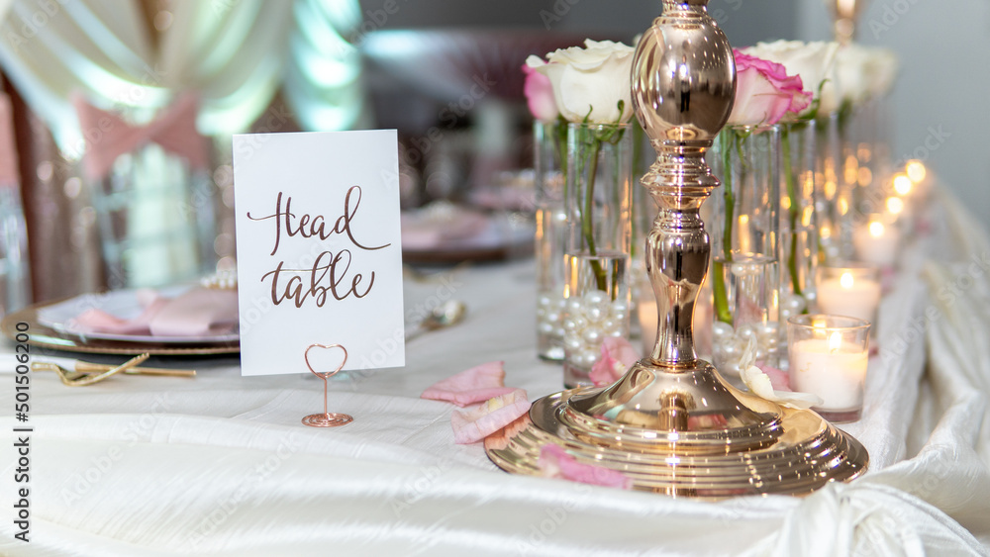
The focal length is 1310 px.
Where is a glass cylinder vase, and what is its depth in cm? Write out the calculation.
Position in the image: (597, 243)
Edge pixels: (587, 384), (603, 125)
Size in pixels = sqrt((603 - 587)^2 + (384 - 125)^2) = 259 px
Real size: about 21.3 cm
Distance = focal length * real size / size in pixels = 1310 * 21.3 / 259 = 107.7 cm
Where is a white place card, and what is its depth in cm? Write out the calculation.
Position in the image: (319, 248)
Edge pixels: (315, 134), (319, 369)
Size in pixels = sqrt((319 - 315)^2 + (369 - 134)^2) = 235 px
Real size: about 16.9 cm
Distance = focal length * real size / size in pixels = 1310 * 16.9 / 235 = 94.2 cm
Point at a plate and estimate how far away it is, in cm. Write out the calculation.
Position in the image: (121, 310)
Edge pixels: (38, 308), (240, 337)
Size in pixels = sqrt((240 - 38)^2 + (337 - 308)^2) = 204 px
Real size: about 18.6 cm
Distance = focal length * real size / size in pixels = 1310 * 18.6 / 204 = 119.4 cm
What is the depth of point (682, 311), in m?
0.890
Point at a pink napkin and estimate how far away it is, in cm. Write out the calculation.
Position in the image: (169, 315)
Edge pixels: (70, 324), (237, 307)
Size in pixels = sqrt((237 - 70)^2 + (324 - 307)^2) = 168 px
Real size: about 14.1 cm
Distance = focal length * real size / size in pixels = 1310 * 14.1 / 168 = 109.9 cm
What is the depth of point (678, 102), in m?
0.850
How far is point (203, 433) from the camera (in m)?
0.889
